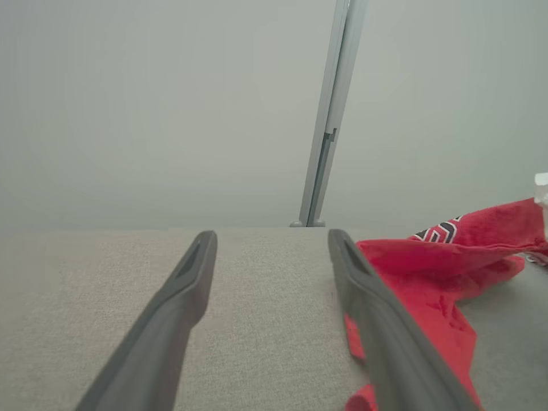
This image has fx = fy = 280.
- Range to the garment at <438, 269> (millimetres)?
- 300 millimetres.
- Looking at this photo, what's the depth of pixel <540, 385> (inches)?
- 9.4 inches.
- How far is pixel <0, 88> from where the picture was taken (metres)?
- 0.510 metres.
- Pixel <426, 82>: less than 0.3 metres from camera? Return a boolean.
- False
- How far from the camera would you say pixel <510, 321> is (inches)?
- 12.1 inches.
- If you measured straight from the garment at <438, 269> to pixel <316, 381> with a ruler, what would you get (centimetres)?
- 17.7 centimetres.
